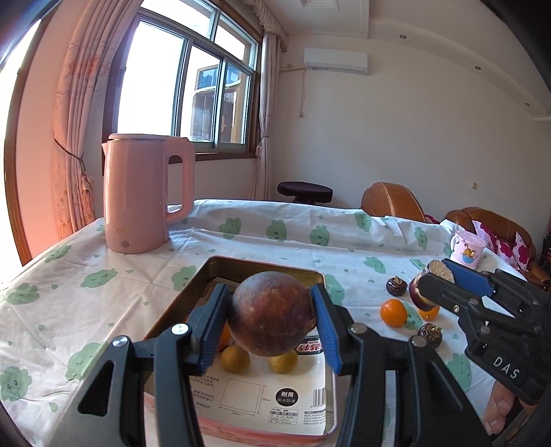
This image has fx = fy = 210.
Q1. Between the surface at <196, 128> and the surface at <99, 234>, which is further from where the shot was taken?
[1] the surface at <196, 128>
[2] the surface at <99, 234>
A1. 1

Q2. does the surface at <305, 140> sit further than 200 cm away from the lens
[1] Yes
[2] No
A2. 1

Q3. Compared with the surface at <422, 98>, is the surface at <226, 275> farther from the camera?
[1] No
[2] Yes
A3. 1

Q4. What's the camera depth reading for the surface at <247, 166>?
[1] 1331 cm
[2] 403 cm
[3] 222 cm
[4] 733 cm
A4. 3

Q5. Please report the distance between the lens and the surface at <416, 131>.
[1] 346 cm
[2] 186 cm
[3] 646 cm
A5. 2

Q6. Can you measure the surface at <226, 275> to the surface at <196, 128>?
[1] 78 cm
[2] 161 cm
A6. 2

